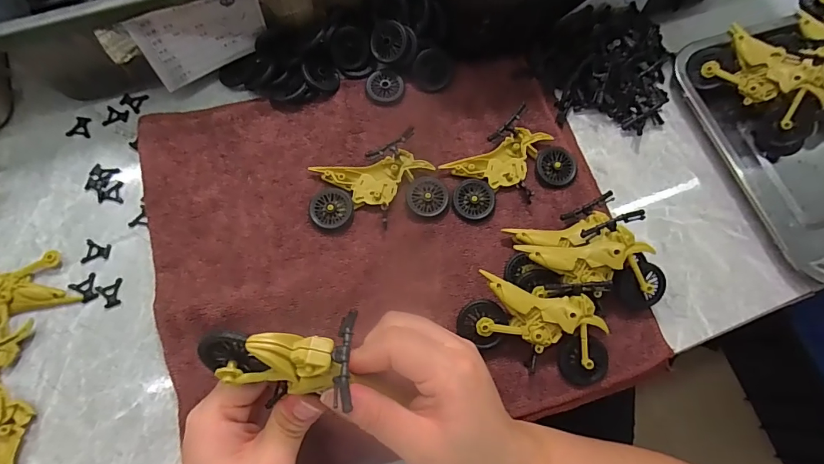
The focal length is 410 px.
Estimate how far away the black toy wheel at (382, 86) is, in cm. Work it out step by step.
Opposite edges: (365, 86), (405, 86)
Actual span ≈ 3.9 cm
Apparent span = 405 - 365 = 40 px
Distance = focal length * actual span / apparent span = 410 * 3.9 / 40 = 40.0 cm
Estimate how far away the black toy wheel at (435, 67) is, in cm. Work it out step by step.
Opposite edges: (432, 47), (432, 93)
Actual span ≈ 4.4 cm
Apparent span = 93 - 47 = 46 px
Distance = focal length * actual span / apparent span = 410 * 4.4 / 46 = 39.2 cm
